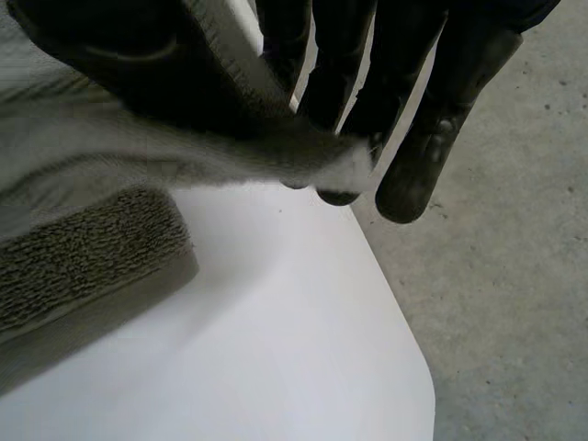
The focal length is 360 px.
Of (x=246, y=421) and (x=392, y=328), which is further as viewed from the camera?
(x=392, y=328)

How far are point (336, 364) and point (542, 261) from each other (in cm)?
30.9

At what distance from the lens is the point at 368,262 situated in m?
0.494

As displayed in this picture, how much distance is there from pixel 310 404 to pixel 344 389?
5.7 cm

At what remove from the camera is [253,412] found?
210mm

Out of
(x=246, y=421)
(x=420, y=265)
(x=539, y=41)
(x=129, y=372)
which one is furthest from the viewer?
(x=420, y=265)

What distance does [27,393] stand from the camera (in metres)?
0.128

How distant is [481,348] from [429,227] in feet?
0.601

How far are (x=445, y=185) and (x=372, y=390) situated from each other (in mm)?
272

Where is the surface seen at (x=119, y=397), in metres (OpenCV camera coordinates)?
(-0.072, 0.076, 0.151)

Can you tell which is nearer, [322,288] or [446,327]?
[322,288]

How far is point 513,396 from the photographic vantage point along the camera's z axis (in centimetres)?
49.0

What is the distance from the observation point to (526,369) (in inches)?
18.74

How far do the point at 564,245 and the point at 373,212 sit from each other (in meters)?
0.232

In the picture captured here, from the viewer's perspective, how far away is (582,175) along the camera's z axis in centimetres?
41.0

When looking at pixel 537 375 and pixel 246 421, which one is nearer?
pixel 246 421

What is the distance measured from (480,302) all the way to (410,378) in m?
0.141

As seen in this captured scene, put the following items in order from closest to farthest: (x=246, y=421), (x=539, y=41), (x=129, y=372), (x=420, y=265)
1. (x=129, y=372)
2. (x=246, y=421)
3. (x=539, y=41)
4. (x=420, y=265)

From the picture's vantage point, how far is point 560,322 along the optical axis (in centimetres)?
44.9

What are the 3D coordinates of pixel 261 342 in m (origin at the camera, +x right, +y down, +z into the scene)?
(-0.020, 0.083, 0.241)

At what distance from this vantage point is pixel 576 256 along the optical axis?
428 millimetres

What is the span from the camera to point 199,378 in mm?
188

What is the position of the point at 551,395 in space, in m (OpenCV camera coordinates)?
(0.342, 0.234, 0.470)
